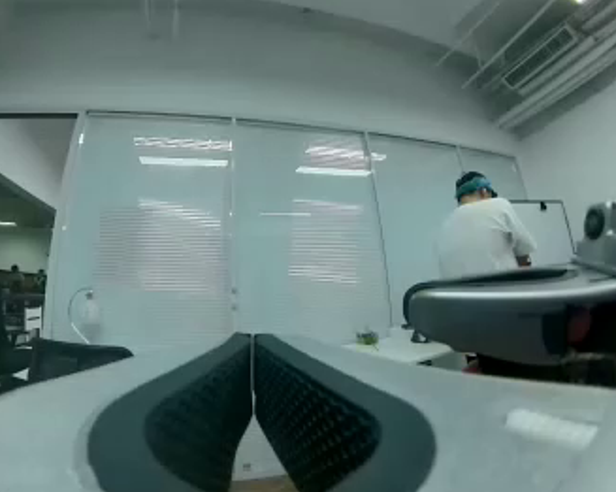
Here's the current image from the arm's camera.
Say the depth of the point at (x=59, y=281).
The camera is 3.9 feet from the point at (x=59, y=281).
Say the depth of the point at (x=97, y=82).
The camera is 4.4 feet from the point at (x=97, y=82).
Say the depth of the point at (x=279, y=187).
The camera is 5.6 feet from the point at (x=279, y=187).
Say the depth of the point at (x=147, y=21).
The camera is 4.6 feet from the point at (x=147, y=21).
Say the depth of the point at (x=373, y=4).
The camera is 5.8 feet from the point at (x=373, y=4).
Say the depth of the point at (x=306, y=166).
The camera is 5.9 feet from the point at (x=306, y=166).
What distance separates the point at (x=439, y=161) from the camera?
7.5 feet.
